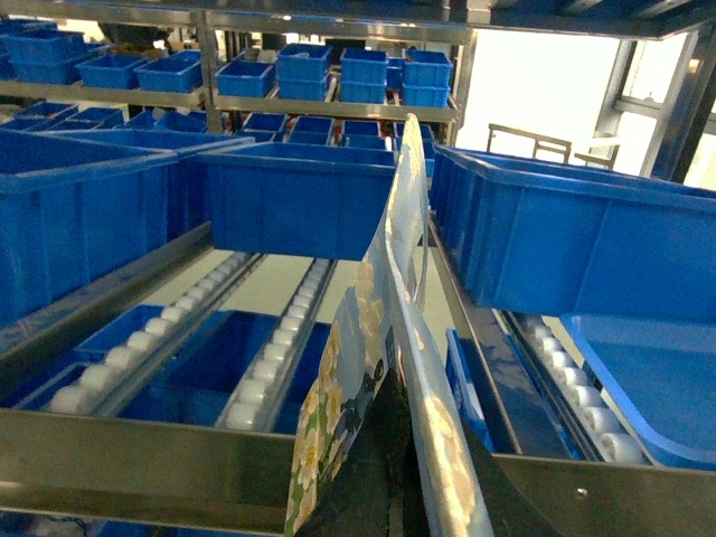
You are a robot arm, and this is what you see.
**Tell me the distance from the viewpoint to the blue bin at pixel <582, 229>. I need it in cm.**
47.6 cm

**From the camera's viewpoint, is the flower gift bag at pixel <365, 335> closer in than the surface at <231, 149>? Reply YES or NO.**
YES

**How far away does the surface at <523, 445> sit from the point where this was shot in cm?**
32.9 cm

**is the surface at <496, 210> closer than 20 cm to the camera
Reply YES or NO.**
NO

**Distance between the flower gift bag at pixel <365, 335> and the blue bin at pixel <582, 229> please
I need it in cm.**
42.7 cm

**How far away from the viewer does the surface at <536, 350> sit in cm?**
48.0 cm

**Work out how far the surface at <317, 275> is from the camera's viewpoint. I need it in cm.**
72.0 cm

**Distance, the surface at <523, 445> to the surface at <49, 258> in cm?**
48.0 cm

